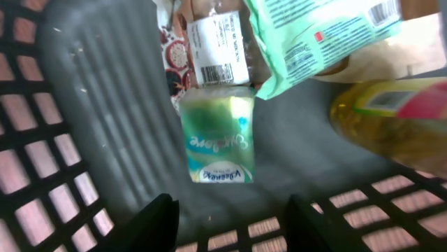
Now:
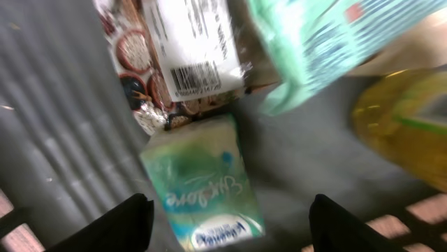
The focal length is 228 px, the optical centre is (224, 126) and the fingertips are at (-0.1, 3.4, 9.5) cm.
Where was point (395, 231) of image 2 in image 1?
[354, 199]
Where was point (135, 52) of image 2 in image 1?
[177, 55]
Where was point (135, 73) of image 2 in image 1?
[176, 70]
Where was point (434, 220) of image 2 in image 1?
[388, 191]
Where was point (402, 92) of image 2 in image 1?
[360, 94]
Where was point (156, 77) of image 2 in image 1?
[190, 73]
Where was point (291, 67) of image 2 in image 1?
[277, 66]
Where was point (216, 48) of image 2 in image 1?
[232, 54]
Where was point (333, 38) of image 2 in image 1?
[305, 50]
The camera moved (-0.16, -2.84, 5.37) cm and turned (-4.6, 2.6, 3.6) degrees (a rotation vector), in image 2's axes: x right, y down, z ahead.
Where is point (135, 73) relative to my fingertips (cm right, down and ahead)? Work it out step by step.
In image 1: (176, 70)
Lens distortion: small
Without the rotation = (176, 70) rotated by (4.6, -2.6, -3.6) degrees = (160, 53)
Disparity in x = 160 - 135 = 25 px
Pixels from centre = 160 - 224 = -64 px
Depth = (focal length * move right - pixels from centre * move ahead) / disparity = (228 * (-0.16) - (-64) * 5.37) / 25 = (-36.48 - (-343.68)) / 25 = 307.2 / 25 = 12.3 cm
Right of the camera = (x - centre x) * depth / focal length = (135 - 224) * 12.3 / 228 = -4.8 cm
Down from the camera = (y - centre y) * depth / focal length = (73 - 126) * 12.3 / 228 = -2.9 cm
Offset = (right, down, depth) - fingertips = (-4.8, -2.9, 12.3) - (-0.1, 3.4, 9.5) = (-4.7, -6.3, 2.8) cm
Between the fingers? no
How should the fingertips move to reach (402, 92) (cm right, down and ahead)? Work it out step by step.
In image 1: (360, 94)
Lens distortion: small
Without the rotation = (360, 94) rotated by (4.6, -2.6, -3.6) degrees = (346, 68)
Disparity in x = 346 - 402 = -56 px
Pixels from centre = 346 - 224 = 122 px
Depth = (focal length * move right - pixels from centre * move ahead) / disparity = (228 * (-0.16) - 122 * 5.37) / (-56) = (-36.48 - 655.14) / (-56) = -691.62 / (-56) = 12.4 cm
Right of the camera ~ 9.9 cm
Down from the camera ~ -1.9 cm
Offset = (right, down, depth) - fingertips = (9.9, -1.9, 12.4) - (-0.1, 3.4, 9.5) = (10.0, -5.3, 2.9) cm
Between the fingers? no
